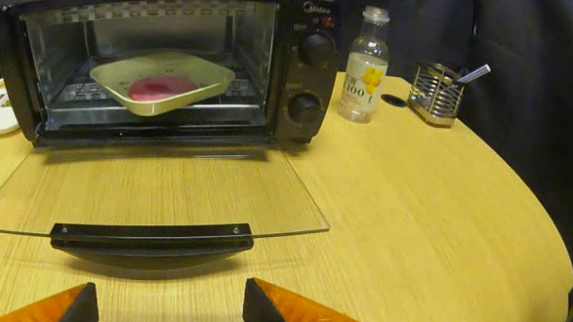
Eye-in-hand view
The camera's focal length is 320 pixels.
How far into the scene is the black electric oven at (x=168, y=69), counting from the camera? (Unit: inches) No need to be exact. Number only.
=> 14
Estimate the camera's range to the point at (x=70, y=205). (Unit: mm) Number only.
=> 222
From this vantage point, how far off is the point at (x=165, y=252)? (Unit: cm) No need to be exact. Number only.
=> 18
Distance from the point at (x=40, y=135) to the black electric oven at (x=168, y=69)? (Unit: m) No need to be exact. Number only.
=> 0.18
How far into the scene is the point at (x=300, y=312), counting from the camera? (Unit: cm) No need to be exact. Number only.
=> 12
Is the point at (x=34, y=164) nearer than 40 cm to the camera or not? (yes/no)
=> yes
